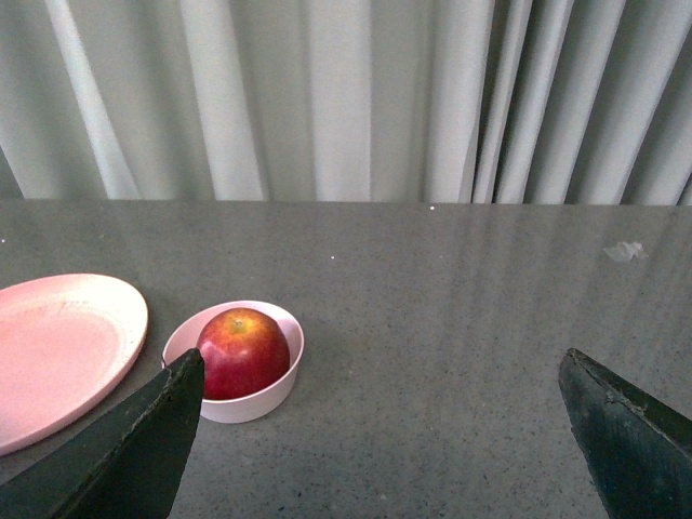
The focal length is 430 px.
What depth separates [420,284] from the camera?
0.520 meters

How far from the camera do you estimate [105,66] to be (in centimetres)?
59.9

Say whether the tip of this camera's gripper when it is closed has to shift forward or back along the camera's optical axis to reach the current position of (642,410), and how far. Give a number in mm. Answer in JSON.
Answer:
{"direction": "back", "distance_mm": 24}

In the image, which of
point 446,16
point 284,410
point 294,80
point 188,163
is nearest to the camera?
point 284,410

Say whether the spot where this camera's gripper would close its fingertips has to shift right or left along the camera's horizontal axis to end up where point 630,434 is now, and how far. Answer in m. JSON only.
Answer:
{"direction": "right", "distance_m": 0.044}

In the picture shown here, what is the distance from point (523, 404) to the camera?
37.2 centimetres

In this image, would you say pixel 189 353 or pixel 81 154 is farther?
pixel 81 154

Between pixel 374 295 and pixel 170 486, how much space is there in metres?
0.423

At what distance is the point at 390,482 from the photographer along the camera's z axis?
315mm

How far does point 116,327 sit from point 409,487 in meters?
0.334

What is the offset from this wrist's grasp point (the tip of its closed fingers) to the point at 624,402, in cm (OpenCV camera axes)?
(4.4, 0.3, -2.1)

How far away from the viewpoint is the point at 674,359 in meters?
0.419

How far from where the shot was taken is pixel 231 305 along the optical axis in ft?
1.415

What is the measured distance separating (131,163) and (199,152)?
0.107 meters

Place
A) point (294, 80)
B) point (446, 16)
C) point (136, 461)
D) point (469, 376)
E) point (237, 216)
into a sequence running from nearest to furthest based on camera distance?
1. point (136, 461)
2. point (469, 376)
3. point (446, 16)
4. point (294, 80)
5. point (237, 216)

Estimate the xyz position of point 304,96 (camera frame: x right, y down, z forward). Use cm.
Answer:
(-6.2, -24.8, 63.3)

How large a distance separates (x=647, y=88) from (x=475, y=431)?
536 mm

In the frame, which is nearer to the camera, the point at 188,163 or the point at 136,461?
the point at 136,461

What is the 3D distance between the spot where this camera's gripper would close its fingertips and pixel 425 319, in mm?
377

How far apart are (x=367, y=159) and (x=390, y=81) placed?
115 mm

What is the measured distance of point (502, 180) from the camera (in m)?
0.687

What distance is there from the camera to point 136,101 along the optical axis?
639 millimetres

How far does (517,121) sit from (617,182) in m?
0.205

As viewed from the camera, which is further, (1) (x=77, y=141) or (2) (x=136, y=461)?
(1) (x=77, y=141)

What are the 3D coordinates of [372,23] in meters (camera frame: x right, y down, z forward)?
(0.034, -0.315, 0.557)

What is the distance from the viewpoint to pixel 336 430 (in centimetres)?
35.1

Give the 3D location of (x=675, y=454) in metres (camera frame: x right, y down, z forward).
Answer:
(0.053, 0.031, 0.069)
